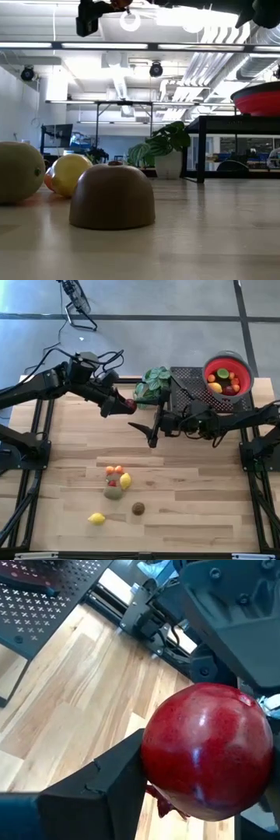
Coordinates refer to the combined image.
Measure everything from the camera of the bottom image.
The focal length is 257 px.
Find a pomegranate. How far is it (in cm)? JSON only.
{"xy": [206, 750], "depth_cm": 7.8}
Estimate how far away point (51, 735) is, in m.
0.40
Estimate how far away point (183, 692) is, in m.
0.09
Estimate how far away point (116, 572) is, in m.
0.71
